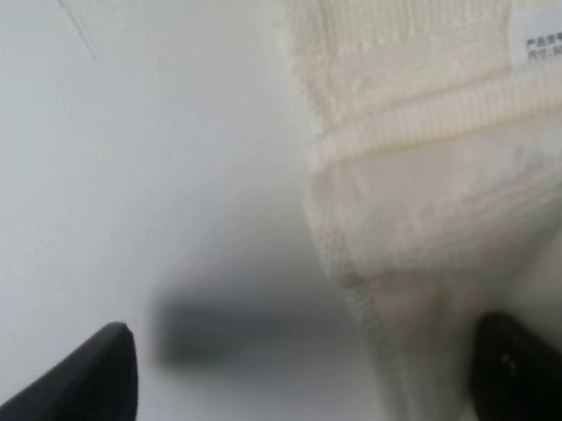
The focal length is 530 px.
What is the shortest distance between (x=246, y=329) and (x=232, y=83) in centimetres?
5.3

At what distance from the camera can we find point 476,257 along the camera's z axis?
4.09 inches

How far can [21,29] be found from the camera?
10.2cm

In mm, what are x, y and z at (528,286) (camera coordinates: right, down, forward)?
(49, 16, 107)

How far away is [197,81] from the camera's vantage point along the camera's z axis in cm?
10.2

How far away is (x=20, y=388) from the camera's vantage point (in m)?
0.127

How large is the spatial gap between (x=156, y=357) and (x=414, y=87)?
8.0 cm

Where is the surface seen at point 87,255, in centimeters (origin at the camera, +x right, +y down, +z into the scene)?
(-4.1, 1.0, 11.5)

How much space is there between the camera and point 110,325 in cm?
10.3

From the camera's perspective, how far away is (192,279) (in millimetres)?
115

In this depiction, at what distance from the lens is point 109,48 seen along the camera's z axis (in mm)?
102

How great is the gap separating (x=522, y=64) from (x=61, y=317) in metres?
0.108

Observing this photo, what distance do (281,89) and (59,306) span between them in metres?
0.069

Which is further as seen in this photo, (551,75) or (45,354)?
(45,354)

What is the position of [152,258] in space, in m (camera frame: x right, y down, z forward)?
(-0.027, 0.011, 0.114)

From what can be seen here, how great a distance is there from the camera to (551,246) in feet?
0.342

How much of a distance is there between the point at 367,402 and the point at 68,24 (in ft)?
0.326

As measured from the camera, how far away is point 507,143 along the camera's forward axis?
0.100m

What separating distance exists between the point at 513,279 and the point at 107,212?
0.083 meters
